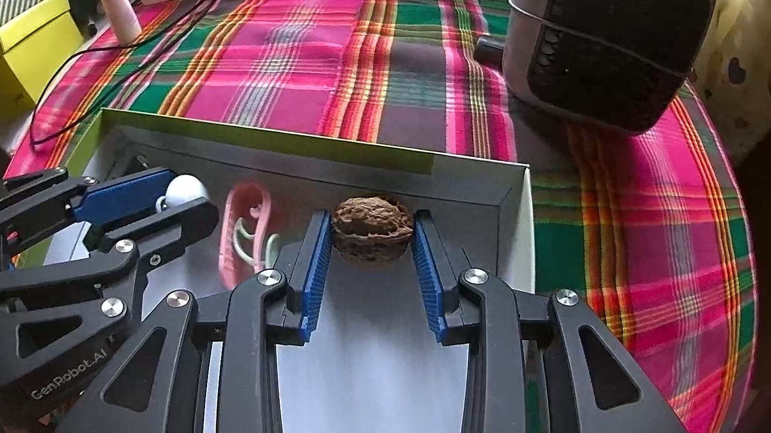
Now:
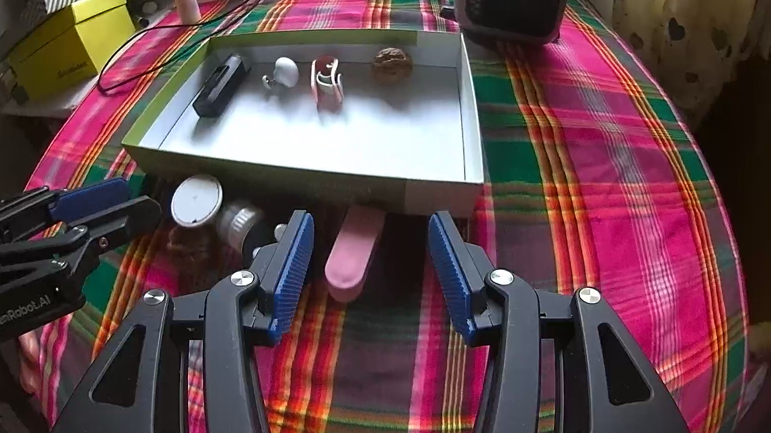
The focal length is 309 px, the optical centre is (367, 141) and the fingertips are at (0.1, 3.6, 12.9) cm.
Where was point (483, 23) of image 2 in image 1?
[552, 100]
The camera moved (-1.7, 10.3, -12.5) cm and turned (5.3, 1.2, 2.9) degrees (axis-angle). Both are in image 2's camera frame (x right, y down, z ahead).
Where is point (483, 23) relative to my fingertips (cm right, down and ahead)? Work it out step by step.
Match in image 1: (552, 100)
Lens distortion: too large to triangulate
Estimated depth ~ 27.8 cm
Right of the camera ~ 11.5 cm
Down from the camera ~ -11.8 cm
From the fingertips = (right, down, depth) - fingertips = (11.5, -11.8, 27.8) - (0.1, 3.6, 12.9) = (11.4, -15.4, 14.9) cm
Would closing now pinch that exact spot? no
